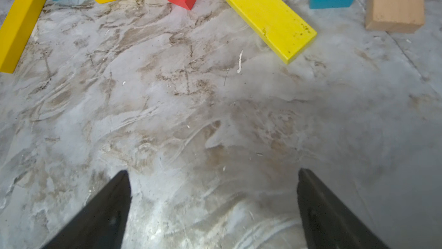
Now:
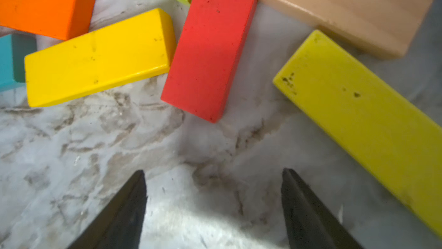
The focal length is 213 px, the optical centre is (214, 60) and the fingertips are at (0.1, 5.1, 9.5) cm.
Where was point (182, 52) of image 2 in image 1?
out of view
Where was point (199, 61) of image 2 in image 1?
out of view
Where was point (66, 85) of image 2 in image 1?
out of view
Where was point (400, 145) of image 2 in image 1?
[265, 9]
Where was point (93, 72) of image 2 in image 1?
out of view
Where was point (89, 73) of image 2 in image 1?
out of view
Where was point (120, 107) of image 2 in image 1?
[138, 5]
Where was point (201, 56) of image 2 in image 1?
out of view
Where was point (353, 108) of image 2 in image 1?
out of view
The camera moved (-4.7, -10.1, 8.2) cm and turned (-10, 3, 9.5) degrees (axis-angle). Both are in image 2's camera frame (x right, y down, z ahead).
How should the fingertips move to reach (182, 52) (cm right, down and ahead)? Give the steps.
In image 1: out of view, so can't triangulate
Depth by eye ≈ 10.3 cm
Right of the camera = (x - centre x) * depth / focal length = (182 - 214) * 10.3 / 213 = -1.5 cm
Down from the camera = (y - centre y) * depth / focal length = (52 - 60) * 10.3 / 213 = -0.4 cm
Offset = (right, down, depth) - fingertips = (-1.5, -0.4, 10.3) - (0.1, 5.1, 9.5) = (-1.6, -5.5, 0.8) cm
Between the fingers? no
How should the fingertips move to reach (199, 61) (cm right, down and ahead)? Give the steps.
In image 1: out of view, so can't triangulate
Depth by eye ≈ 10.1 cm
Right of the camera = (x - centre x) * depth / focal length = (199 - 214) * 10.1 / 213 = -0.7 cm
Down from the camera = (y - centre y) * depth / focal length = (61 - 60) * 10.1 / 213 = 0.0 cm
Offset = (right, down, depth) - fingertips = (-0.7, 0.0, 10.1) - (0.1, 5.1, 9.5) = (-0.8, -5.1, 0.6) cm
Between the fingers? no
